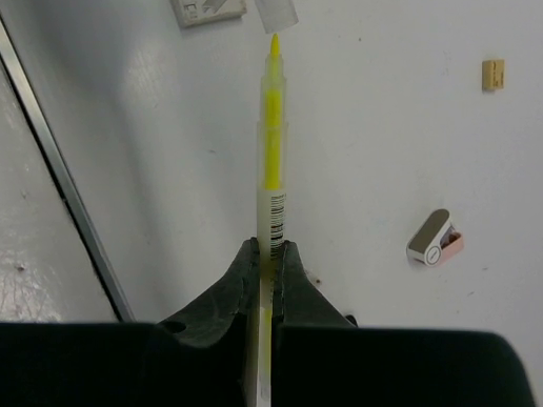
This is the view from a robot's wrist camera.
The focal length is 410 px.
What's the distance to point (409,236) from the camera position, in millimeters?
457mm
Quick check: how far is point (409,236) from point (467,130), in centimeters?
14.0cm
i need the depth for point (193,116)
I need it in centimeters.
34.1cm
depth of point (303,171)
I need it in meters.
0.391m
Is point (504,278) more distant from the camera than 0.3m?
yes
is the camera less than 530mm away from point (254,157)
yes
